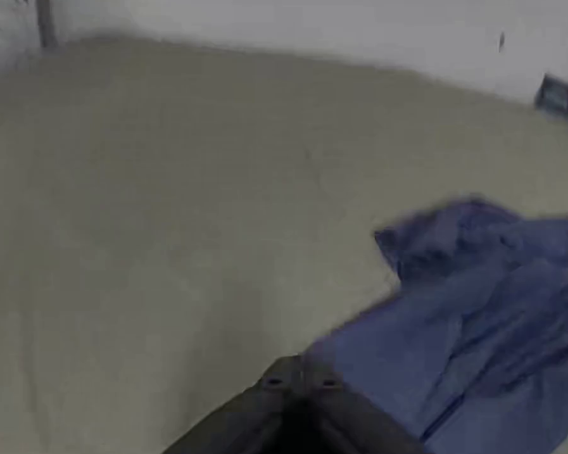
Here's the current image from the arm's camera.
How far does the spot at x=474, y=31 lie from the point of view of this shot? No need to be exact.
37 inches
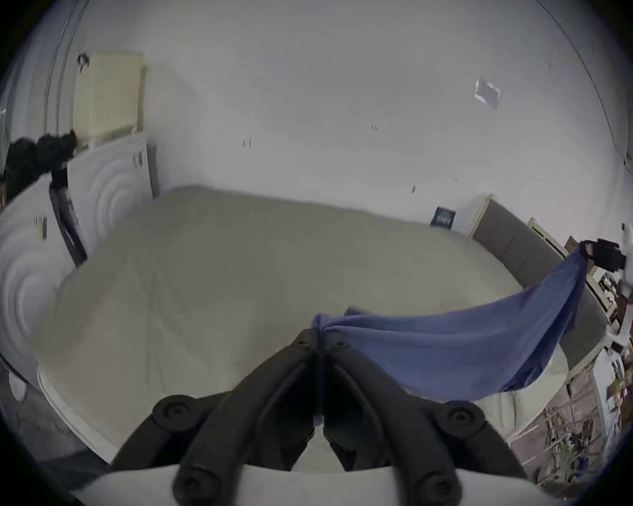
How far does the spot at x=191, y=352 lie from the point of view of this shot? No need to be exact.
14 inches
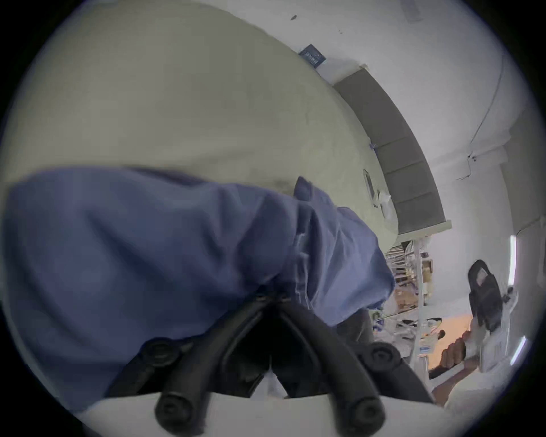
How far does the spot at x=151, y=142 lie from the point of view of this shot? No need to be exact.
4 inches
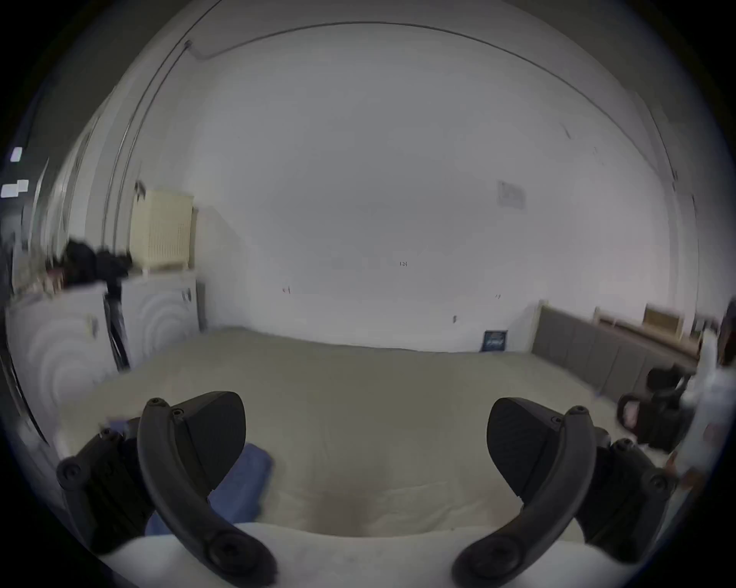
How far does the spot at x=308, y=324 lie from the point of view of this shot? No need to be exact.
47 inches
